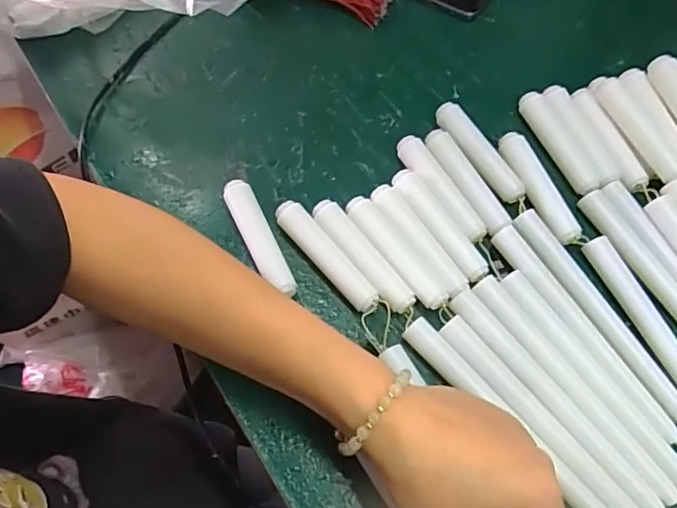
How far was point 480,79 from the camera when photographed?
1.408 ft

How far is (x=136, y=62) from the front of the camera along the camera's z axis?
1.412 ft

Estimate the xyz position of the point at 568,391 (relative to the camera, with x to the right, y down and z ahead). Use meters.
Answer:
(0.133, 0.079, 0.306)

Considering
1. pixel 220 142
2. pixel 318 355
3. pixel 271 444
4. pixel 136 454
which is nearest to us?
pixel 318 355

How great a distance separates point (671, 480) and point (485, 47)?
339mm

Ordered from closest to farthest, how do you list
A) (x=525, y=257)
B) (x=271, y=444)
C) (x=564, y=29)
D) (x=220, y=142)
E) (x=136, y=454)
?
(x=271, y=444), (x=525, y=257), (x=220, y=142), (x=564, y=29), (x=136, y=454)

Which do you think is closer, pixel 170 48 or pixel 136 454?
pixel 170 48

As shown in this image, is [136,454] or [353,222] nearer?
[353,222]

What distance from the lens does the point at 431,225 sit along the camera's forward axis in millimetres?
348

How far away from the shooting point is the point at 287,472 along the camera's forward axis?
0.945ft

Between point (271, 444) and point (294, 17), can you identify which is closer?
point (271, 444)

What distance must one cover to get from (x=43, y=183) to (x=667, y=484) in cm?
36.3

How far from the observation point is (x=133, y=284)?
0.869 feet

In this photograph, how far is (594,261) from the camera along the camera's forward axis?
34.4 cm

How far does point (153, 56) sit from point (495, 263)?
0.322m

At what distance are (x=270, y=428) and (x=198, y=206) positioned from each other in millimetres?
163

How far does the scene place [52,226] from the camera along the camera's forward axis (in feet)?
0.847

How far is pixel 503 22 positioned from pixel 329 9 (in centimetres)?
14.9

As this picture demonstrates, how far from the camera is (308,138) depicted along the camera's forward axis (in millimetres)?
399

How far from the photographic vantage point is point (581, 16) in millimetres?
458

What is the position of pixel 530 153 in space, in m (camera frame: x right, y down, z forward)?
(0.133, -0.070, 0.368)

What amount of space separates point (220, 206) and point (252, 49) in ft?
0.520

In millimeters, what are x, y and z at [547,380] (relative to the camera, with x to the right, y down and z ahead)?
(122, 74, 309)
